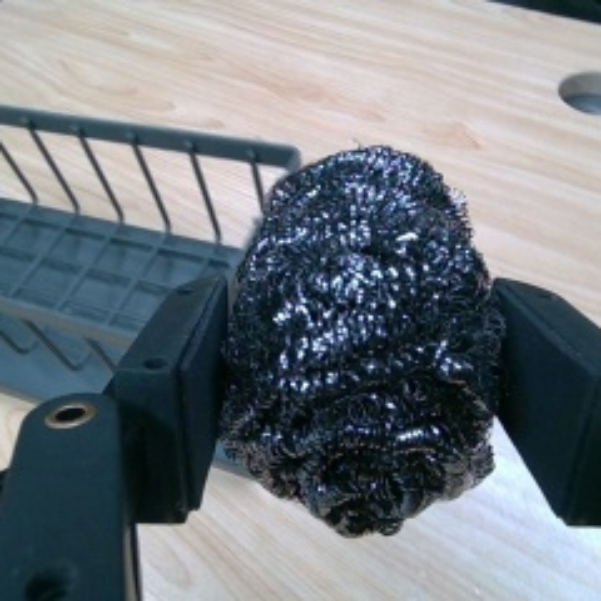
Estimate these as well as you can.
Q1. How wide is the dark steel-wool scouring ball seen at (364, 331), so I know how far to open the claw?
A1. 0.042 m.

